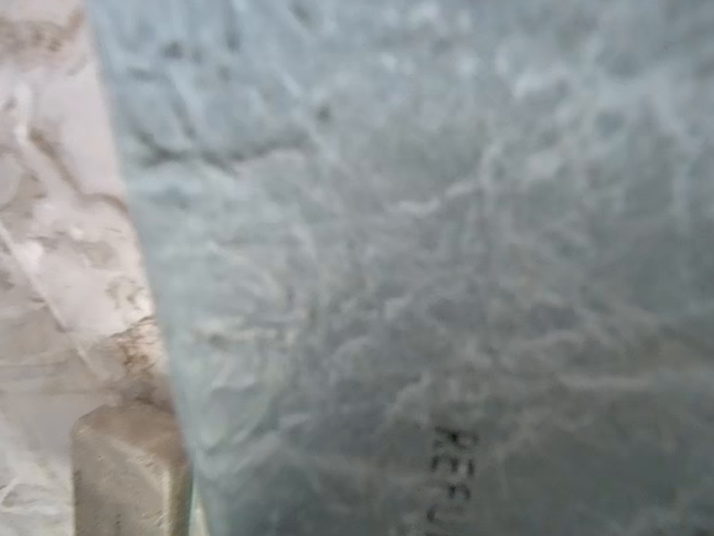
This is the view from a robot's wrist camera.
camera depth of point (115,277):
27.4 cm
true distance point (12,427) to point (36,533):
8.0 cm
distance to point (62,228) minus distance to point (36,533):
-7.6 cm
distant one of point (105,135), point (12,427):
Point (12,427)
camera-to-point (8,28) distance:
26.8 cm
